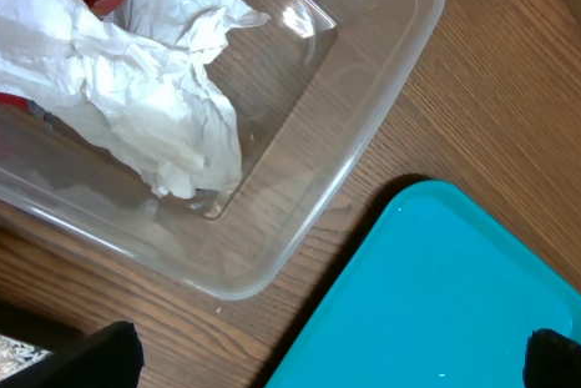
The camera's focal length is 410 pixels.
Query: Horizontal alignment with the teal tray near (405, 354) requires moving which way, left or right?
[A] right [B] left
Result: [A] right
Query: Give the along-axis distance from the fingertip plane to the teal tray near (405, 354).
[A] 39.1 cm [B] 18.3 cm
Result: [B] 18.3 cm
